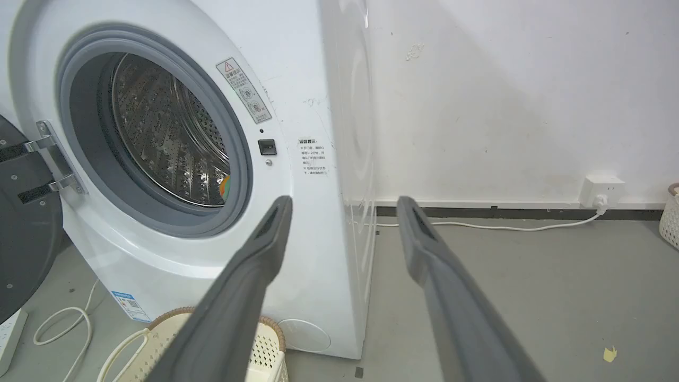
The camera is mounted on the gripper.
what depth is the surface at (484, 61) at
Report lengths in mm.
676
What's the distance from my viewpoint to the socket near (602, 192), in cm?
74.9
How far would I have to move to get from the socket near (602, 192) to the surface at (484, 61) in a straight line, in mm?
543
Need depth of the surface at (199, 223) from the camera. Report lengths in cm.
45.8
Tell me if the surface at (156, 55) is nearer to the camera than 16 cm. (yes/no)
No.
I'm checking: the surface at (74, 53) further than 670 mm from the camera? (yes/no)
No.
